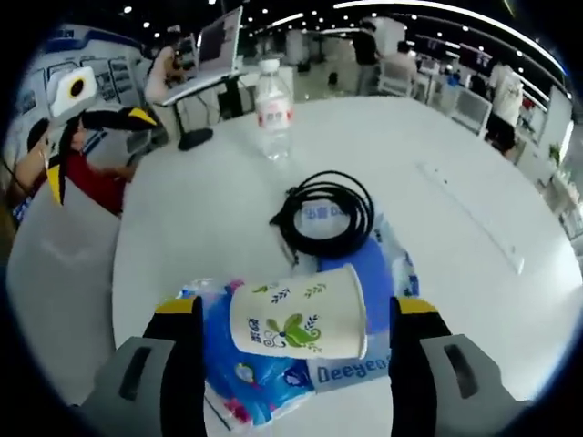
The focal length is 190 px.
1. Depth to the spot at pixel <234, 228>, please. Round it. Write numbers in words.
Twenty-four centimetres.
2. Can you tell how far the spot at pixel <430, 76> is from the camera? Round it. Write numbers in words.
Two hundred centimetres.
3. In this image, which is closer: the spot at pixel <230, 123> or the spot at pixel <199, 248>?
The spot at pixel <199, 248>.
4. Which of these two is further from the camera: the spot at pixel <437, 213>, the spot at pixel <359, 252>?
The spot at pixel <437, 213>.
5. Checking: how far is the spot at pixel <297, 209> from my camera right now? Round it. Write numbers in words.
Twenty-four centimetres.
